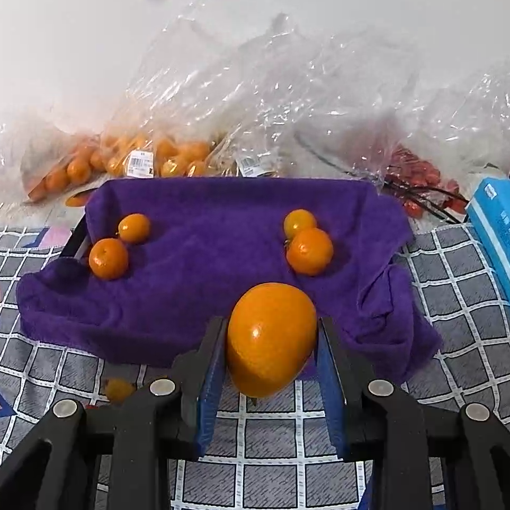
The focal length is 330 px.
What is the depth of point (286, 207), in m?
0.36
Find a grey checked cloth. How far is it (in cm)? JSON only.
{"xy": [269, 474], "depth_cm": 18.3}
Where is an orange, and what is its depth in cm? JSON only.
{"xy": [272, 323], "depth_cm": 9.9}
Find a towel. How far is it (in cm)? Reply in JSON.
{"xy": [216, 240], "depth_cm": 33.9}
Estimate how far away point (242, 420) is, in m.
0.21
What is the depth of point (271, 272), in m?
0.30
